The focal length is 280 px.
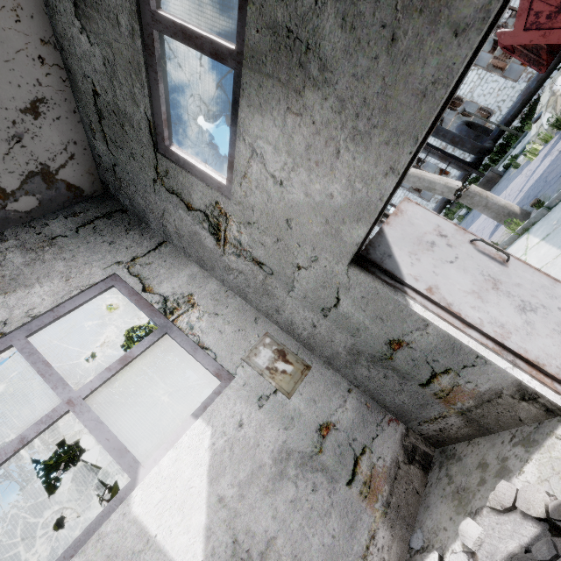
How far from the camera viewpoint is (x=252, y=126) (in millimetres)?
2609

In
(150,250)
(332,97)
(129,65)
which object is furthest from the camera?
(150,250)

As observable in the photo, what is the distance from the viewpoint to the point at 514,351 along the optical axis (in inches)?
99.3

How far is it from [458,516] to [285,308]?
2769mm

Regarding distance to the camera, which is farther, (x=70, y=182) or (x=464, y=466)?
(x=70, y=182)

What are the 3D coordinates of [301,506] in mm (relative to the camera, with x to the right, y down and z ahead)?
(231, 2428, 3018)

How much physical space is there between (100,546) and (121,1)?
5093mm

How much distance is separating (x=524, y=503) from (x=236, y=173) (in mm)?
3787

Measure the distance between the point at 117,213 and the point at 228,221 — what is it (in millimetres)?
2803

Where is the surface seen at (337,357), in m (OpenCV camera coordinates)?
(0.79, 1.05, 3.84)

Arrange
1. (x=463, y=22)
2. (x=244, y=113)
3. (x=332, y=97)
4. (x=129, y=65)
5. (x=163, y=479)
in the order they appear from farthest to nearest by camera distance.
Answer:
1. (x=129, y=65)
2. (x=163, y=479)
3. (x=244, y=113)
4. (x=332, y=97)
5. (x=463, y=22)

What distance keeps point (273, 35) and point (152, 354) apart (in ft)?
27.9

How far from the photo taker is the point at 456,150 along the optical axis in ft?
69.4

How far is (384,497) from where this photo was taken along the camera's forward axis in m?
3.22

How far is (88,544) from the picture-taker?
2.53m

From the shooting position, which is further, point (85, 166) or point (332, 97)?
point (85, 166)

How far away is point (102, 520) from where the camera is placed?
8.75 feet

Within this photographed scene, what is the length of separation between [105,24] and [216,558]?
5.50 metres

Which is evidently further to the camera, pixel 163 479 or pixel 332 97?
pixel 163 479

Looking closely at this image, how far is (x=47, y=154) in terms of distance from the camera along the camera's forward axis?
4.30 m

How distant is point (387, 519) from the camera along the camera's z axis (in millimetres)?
3100

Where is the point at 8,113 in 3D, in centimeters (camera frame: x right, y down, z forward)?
(-358, -220, 369)

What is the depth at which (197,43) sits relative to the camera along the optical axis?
251 centimetres
